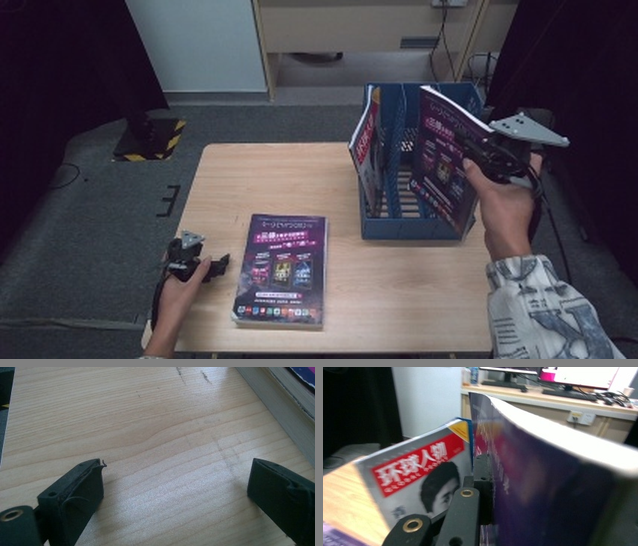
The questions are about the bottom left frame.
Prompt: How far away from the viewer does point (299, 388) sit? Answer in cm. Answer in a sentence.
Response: It's 9.9 cm away.

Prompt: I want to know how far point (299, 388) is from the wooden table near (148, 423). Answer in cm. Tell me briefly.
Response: Approximately 9.9 cm.

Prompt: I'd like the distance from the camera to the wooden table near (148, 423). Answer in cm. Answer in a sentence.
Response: That's 12.5 cm.

